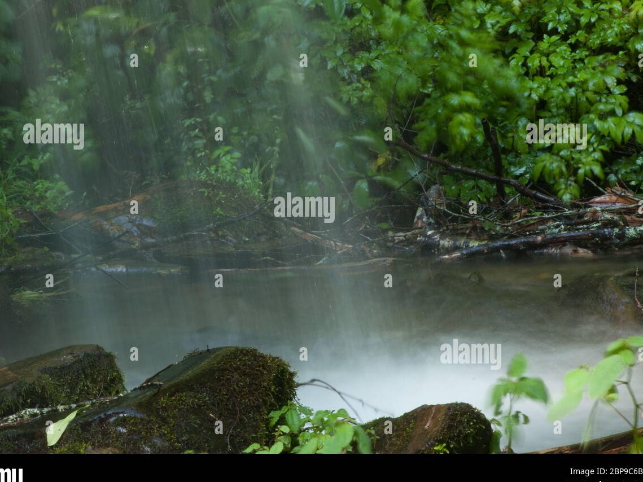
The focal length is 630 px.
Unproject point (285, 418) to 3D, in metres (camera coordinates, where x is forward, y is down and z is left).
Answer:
(1.59, 0.45, 0.09)

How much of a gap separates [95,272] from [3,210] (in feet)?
3.06

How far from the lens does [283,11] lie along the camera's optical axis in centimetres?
466

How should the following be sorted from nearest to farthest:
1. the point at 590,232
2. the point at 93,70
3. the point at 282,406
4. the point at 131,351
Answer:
the point at 282,406
the point at 131,351
the point at 590,232
the point at 93,70

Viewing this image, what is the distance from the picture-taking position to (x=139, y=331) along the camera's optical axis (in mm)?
3229

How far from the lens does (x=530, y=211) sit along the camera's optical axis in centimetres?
430

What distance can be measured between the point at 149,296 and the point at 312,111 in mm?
2122

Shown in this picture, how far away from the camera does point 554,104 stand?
4439 mm

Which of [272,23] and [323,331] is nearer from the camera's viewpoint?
[323,331]

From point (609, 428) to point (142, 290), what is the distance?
2.77 meters

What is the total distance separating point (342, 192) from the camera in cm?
489

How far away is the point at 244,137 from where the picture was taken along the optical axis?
539cm

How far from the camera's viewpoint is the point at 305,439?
142cm

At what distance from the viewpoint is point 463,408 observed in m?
1.50

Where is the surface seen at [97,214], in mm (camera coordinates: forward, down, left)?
(4618, -194, 1656)

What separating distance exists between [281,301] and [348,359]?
949mm

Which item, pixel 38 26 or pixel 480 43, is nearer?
pixel 480 43

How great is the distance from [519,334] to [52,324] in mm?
2405

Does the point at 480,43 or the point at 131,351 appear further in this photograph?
the point at 480,43

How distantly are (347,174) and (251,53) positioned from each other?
126 cm

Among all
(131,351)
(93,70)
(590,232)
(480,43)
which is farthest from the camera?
(93,70)

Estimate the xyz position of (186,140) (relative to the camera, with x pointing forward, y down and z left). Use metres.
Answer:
(5.50, -0.88, 1.19)

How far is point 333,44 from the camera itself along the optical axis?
4945 millimetres
